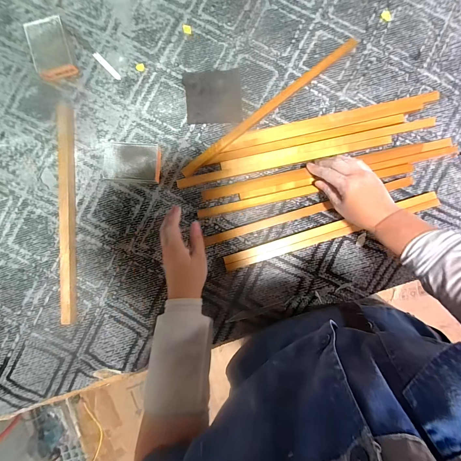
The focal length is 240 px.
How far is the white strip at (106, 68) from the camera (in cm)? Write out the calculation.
Endpoints: (93, 52), (120, 80)
True span ≈ 7.5 cm
Apparent span = √((120 − 93)² + (80 − 52)²) = 39 px
Distance = focal length × true span ÷ apparent span = 240 × 7.5 ÷ 39 = 46.2 cm
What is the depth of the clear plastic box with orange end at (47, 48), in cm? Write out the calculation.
Endpoints: (38, 19), (60, 81)
True span ≈ 12.6 cm
Apparent span = √((60 − 38)² + (81 − 19)²) = 66 px
Distance = focal length × true span ÷ apparent span = 240 × 12.6 ÷ 66 = 45.8 cm
